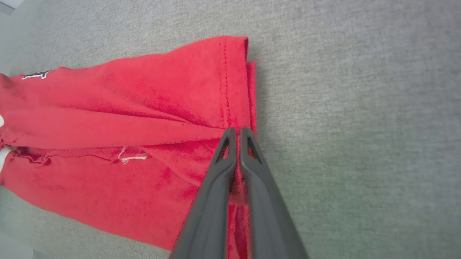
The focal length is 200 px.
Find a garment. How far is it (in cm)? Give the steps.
Location: (100, 133)
Edge pixels: (107, 62), (133, 238)
Apparent size = √((133 - 107)² + (238 - 62)²) = 178 px
Physical size ≈ 15.3 cm
Depth = focal length × physical size / apparent size = 200 × 15.3 / 178 = 17.2 cm
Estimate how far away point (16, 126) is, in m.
0.219
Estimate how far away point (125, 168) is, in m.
0.162
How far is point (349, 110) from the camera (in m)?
0.109
